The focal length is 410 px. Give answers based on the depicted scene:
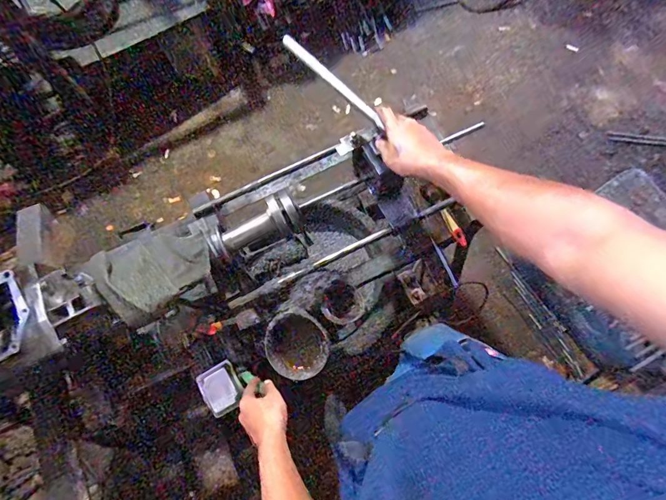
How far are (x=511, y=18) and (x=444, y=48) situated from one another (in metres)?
0.288

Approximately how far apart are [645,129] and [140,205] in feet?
6.402

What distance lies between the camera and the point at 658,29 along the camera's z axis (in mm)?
1737

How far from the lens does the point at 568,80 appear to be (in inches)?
69.08

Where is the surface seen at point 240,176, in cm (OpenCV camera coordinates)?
(-36.0, -28.5, 158.6)

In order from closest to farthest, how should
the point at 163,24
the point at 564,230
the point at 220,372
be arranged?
the point at 564,230 → the point at 220,372 → the point at 163,24

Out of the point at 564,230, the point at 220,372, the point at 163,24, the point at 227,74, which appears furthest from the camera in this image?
the point at 227,74

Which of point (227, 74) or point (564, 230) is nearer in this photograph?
point (564, 230)

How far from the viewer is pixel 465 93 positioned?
165.4 cm

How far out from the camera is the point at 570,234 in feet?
1.202

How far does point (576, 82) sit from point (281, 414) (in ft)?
6.113

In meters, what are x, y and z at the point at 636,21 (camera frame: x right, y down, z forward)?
(1.365, -1.027, 1.840)

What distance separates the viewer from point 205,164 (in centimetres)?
161.6

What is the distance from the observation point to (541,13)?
1715mm

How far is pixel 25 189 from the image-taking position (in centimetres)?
154.6

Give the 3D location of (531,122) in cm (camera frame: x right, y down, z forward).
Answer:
(78.3, -50.4, 161.3)

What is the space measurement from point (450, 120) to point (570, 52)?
1.879 feet

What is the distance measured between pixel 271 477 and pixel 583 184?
155.3 centimetres

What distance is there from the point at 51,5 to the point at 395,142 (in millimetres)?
1351

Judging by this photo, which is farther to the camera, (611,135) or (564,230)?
(611,135)

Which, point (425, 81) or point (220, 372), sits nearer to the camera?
point (220, 372)

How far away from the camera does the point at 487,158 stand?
171.2cm

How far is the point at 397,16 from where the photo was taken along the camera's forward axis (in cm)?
171.1
